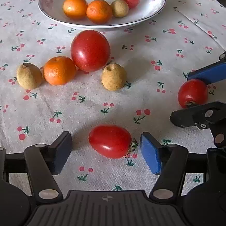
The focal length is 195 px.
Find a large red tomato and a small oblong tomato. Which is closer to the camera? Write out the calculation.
Large red tomato: pixel (90, 50), depth ≈ 18.1 cm
Small oblong tomato: pixel (110, 141), depth ≈ 13.7 cm
Depths: 13.7 < 18.1
Closer: small oblong tomato
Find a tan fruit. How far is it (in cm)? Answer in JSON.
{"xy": [29, 79], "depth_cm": 17.9}
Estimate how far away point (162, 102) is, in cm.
18.7
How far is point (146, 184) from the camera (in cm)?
14.4
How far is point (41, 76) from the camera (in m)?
0.190
